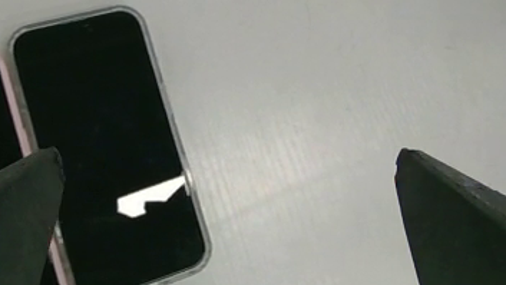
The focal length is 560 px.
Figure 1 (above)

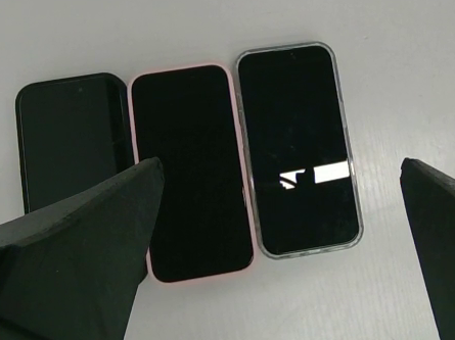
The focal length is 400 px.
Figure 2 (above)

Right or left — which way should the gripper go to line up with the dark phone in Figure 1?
left

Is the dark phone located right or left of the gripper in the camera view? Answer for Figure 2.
right

